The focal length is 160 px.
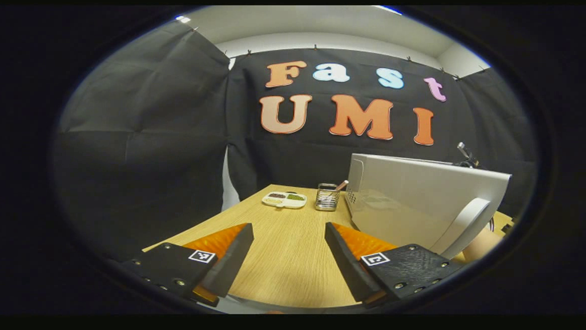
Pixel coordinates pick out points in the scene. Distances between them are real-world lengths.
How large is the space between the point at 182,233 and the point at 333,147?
85.8 cm

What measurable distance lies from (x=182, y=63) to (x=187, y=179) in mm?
788

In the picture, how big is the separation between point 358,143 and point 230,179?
0.894m

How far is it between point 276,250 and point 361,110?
0.917m

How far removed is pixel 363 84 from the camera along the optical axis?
851mm

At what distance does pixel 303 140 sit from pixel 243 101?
57.2cm

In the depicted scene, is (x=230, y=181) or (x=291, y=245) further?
(x=230, y=181)

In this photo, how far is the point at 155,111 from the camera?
1.679 ft

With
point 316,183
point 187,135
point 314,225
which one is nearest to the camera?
point 314,225

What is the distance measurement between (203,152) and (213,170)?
0.172m

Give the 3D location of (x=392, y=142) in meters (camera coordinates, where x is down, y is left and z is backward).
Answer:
(-0.151, -0.598, -0.833)

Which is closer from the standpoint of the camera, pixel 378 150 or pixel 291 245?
pixel 291 245

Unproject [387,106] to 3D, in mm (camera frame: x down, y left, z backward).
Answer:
(-406, -587, -818)

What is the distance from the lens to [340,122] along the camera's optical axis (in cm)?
88.6

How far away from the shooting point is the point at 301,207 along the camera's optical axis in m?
0.598

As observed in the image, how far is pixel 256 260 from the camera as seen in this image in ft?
0.862

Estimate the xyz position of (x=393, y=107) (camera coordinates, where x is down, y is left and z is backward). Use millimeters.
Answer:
(-403, -631, -811)

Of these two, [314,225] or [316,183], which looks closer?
[314,225]

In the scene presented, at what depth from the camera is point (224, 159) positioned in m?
1.084

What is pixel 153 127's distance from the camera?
52.2cm

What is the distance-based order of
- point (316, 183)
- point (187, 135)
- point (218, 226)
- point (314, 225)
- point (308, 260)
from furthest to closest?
point (316, 183) → point (187, 135) → point (314, 225) → point (218, 226) → point (308, 260)

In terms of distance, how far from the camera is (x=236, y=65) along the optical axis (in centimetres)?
101.2

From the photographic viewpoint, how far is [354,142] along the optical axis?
0.882 metres
